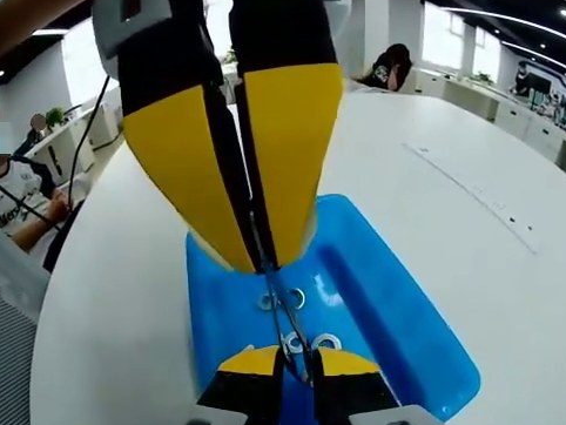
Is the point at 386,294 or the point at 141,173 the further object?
the point at 141,173

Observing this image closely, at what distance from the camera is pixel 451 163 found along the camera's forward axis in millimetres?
341

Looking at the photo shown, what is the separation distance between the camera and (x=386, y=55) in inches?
67.97

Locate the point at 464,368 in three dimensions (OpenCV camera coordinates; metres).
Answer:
(0.085, 0.071, 0.076)

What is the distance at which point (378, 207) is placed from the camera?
0.848ft

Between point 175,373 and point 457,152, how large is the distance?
1.740ft

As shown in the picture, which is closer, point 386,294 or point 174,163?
point 174,163

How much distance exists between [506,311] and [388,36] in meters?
4.356

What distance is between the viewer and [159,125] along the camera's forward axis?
0.047m

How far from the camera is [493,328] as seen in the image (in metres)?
0.128

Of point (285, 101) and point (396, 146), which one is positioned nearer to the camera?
point (285, 101)

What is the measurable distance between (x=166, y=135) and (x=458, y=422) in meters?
0.201

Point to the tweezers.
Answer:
(281, 318)

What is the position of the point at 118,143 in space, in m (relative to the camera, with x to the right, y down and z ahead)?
(-2.635, -1.153, 3.232)

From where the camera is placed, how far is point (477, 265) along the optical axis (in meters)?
0.180

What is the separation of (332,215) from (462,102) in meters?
3.088

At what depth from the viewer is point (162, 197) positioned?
308mm

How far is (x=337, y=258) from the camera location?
0.196 m
